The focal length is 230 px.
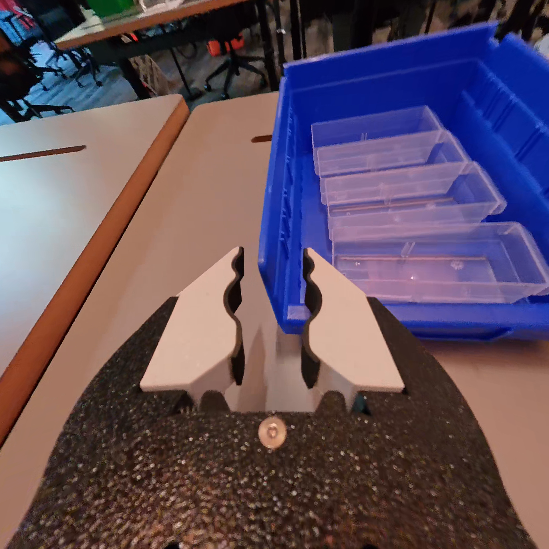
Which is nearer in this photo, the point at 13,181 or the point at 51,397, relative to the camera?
the point at 51,397

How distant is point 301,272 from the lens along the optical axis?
230 millimetres

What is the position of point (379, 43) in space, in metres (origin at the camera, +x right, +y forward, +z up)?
(0.758, 1.666, 1.675)

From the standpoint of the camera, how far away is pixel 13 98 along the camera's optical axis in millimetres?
2289

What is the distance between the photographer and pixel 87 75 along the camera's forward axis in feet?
11.52

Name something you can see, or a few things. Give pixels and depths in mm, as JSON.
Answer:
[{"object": "blue bin", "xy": [386, 74], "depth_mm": 264}]

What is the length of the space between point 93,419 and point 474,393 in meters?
0.22

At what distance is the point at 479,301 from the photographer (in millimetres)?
187

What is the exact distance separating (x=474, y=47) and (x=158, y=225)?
0.41 metres

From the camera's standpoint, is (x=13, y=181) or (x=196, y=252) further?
(x=13, y=181)

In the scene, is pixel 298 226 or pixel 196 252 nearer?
pixel 298 226

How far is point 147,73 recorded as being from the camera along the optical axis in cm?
190.9

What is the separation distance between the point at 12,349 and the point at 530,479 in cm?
41.6

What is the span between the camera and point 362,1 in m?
0.49

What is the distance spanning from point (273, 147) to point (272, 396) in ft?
0.65

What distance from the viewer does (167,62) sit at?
122.65 inches

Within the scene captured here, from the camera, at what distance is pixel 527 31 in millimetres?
1580

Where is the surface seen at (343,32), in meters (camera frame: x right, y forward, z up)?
(0.401, 1.343, 1.411)
